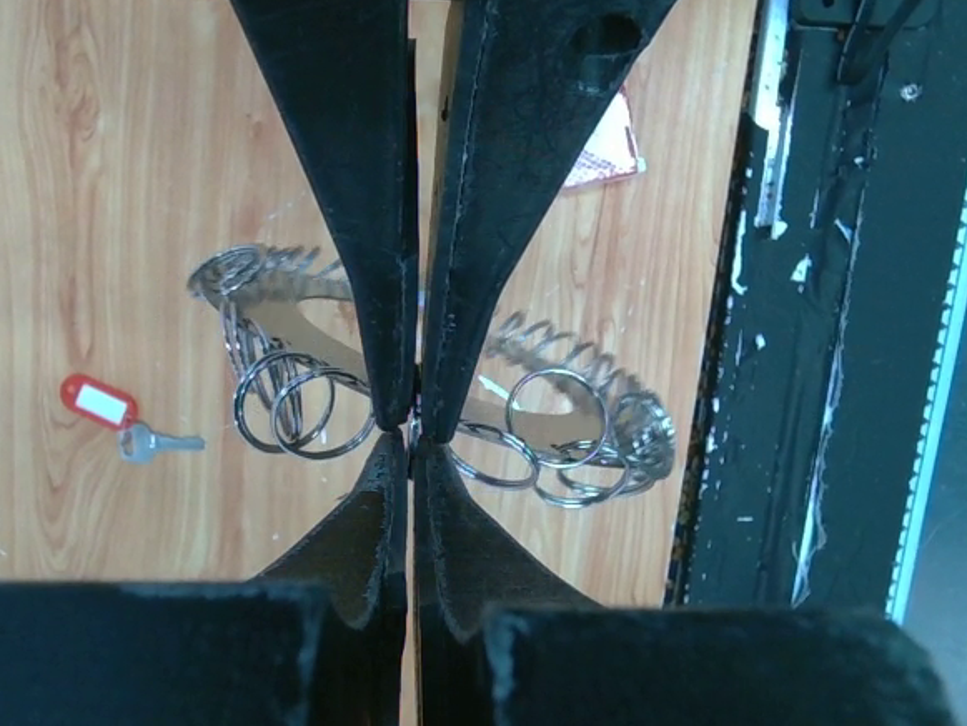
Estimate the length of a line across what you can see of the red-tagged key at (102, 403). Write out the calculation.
Physical size ≈ 4.9 cm
Endpoints: (62, 384), (135, 419)
Size in the image = sqrt((135 - 62)^2 + (419 - 384)^2) = 81 px
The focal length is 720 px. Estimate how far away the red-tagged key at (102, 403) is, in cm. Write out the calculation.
Distance from the camera = focal length * physical size / size in the image = 720 * 4.9 / 81 = 43.6 cm
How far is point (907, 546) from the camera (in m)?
0.42
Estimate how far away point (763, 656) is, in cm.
3.2
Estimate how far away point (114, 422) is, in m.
0.42
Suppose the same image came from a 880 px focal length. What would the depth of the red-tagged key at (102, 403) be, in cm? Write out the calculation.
Distance from the camera = focal length * physical size / size in the image = 880 * 4.9 / 81 = 53.2 cm
